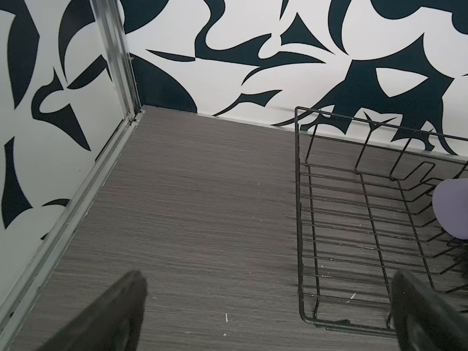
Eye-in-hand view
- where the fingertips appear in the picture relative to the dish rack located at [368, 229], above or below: below
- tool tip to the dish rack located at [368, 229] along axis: 28.6 cm
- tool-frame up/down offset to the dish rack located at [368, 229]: down by 25.6 cm
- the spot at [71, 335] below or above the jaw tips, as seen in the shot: below
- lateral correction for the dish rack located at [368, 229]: right by 19.4 cm
